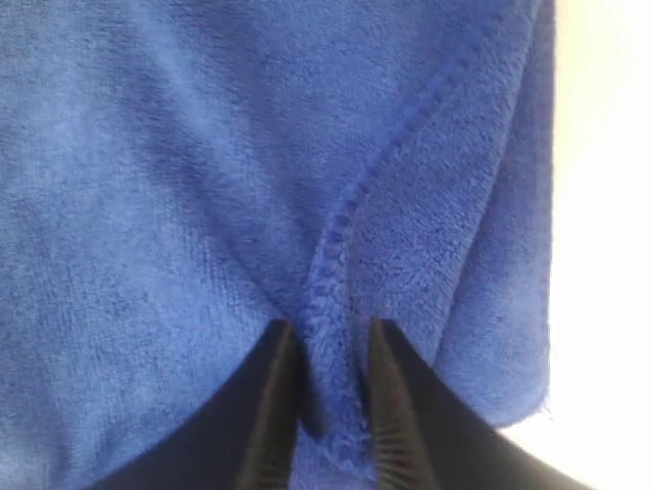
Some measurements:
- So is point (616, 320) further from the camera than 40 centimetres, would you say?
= No
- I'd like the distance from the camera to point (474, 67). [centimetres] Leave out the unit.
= 12.6
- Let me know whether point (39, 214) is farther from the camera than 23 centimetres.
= No
